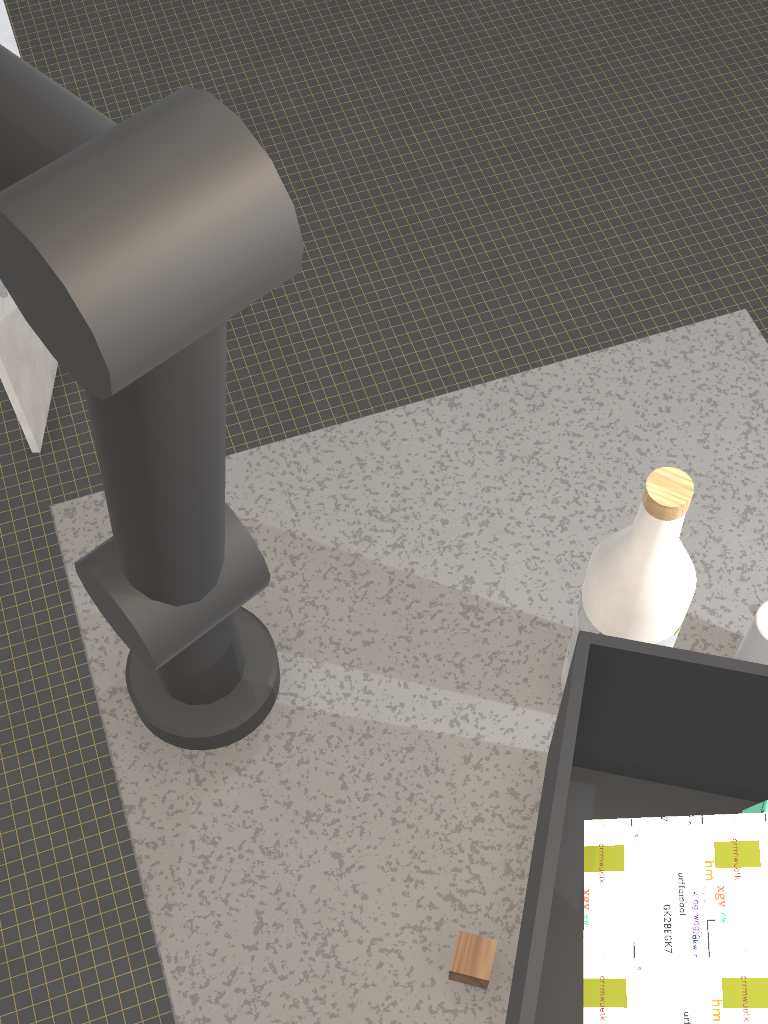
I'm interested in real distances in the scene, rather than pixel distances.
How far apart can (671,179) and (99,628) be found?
183.2 cm

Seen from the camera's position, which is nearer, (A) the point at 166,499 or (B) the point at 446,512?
(A) the point at 166,499

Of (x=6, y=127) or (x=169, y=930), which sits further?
(x=169, y=930)

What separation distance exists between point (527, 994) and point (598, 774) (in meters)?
0.314

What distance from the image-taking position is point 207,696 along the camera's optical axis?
3.386 ft

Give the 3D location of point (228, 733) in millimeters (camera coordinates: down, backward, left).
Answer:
(175, -1040, 123)

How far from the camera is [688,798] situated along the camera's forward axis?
1.032 m

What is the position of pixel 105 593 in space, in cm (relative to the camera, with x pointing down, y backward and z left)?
(5.5, -88.7, 18.7)

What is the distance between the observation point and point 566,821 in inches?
40.31

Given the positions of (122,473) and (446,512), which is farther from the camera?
(446,512)

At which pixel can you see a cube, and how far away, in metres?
(472,959), 0.945 metres

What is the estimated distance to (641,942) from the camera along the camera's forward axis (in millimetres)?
815

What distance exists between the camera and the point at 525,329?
7.849 feet

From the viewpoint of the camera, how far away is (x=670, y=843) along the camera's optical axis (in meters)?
0.844

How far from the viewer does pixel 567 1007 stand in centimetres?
95.2

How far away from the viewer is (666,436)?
121.5 cm

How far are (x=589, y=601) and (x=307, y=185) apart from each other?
5.968 feet

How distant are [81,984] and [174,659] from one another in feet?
3.358
